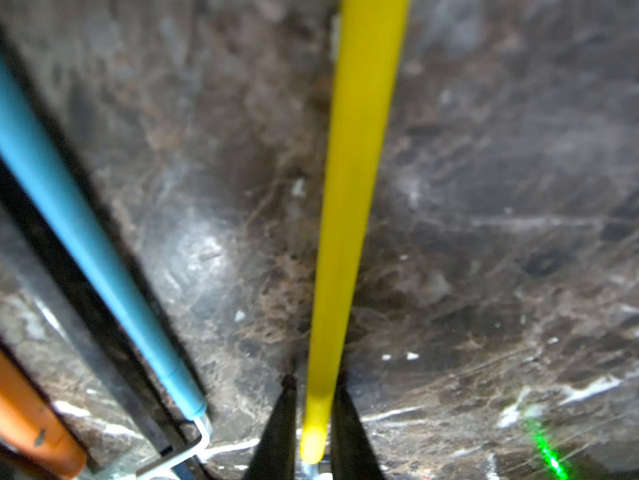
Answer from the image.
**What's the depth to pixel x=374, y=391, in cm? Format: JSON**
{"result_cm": 9.4}

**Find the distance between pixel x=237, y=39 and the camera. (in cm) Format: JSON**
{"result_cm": 4.1}

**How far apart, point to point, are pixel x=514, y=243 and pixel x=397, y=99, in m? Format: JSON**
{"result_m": 0.042}

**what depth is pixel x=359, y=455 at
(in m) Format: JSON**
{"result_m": 0.063}

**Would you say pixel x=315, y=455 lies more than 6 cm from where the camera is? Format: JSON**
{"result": true}

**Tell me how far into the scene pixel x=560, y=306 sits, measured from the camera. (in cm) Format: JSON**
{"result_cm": 7.5}

